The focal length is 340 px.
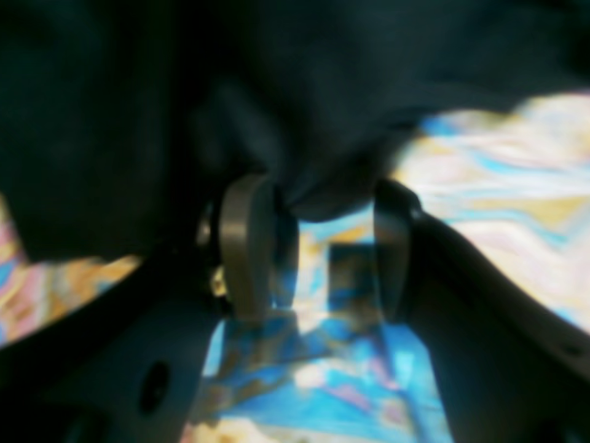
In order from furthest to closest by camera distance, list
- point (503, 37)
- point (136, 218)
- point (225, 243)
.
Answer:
point (136, 218) > point (503, 37) > point (225, 243)

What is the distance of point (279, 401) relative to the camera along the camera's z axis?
12.9 centimetres

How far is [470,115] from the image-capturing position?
0.118 metres

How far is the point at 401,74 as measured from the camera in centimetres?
12.2

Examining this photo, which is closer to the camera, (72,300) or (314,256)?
(314,256)

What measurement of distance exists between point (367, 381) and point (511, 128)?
0.337 ft

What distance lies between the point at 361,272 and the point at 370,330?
0.021 m

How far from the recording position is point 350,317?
0.401 ft

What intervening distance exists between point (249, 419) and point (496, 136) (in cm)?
14.0

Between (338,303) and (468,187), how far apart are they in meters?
0.062

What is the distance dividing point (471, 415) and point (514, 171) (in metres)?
0.081

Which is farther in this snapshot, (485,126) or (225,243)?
(485,126)

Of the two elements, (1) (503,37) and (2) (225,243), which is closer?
(2) (225,243)

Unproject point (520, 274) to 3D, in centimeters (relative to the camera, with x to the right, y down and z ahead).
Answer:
(7.5, 1.8, 10.7)

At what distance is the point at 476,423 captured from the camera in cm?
6.6

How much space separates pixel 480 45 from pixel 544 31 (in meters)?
0.020

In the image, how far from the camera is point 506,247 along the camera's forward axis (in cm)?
10.9

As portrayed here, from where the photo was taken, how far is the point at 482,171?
11.3 centimetres

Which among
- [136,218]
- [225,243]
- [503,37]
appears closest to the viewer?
[225,243]

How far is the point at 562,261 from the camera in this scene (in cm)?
10.3

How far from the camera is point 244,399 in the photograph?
5.27 inches

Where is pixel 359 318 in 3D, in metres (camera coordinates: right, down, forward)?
(0.024, 0.035, 0.121)

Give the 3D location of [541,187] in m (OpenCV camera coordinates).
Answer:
(0.082, -0.011, 0.107)
